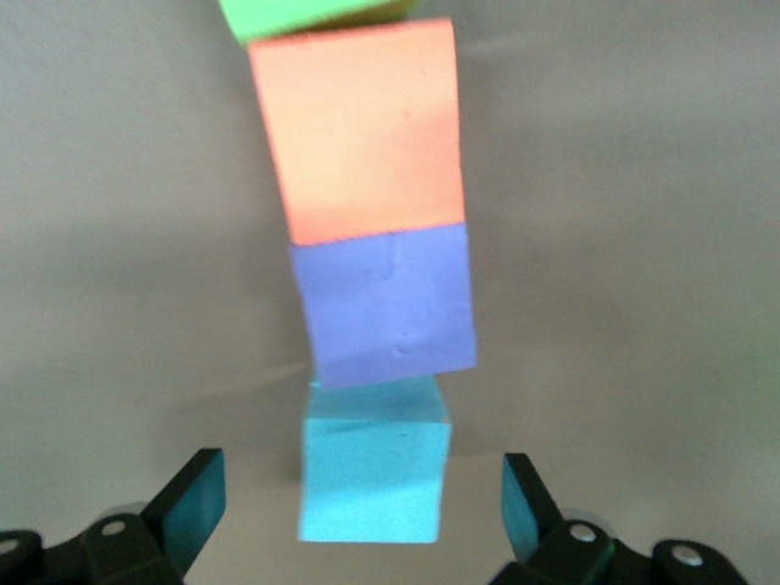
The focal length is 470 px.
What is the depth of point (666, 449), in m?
0.292
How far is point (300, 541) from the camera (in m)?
0.291
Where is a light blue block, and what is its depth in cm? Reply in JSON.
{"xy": [374, 439], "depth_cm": 18.8}
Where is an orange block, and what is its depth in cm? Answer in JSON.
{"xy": [358, 102], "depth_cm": 14.2}
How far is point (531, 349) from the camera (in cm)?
25.3
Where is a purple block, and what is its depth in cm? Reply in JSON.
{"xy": [385, 297], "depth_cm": 17.0}
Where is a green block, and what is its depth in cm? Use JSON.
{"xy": [252, 18], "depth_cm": 12.8}
